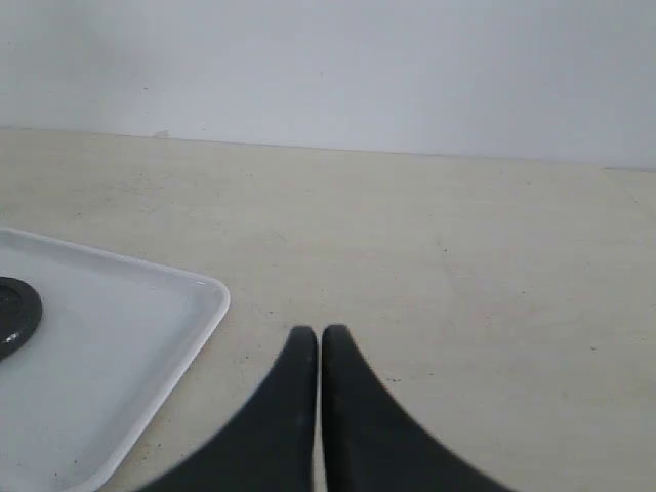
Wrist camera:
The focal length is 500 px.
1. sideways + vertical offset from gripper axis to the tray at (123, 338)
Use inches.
Move 5.6 in left and 5.3 in down.
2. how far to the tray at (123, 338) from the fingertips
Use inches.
Estimated at 11.4 in.
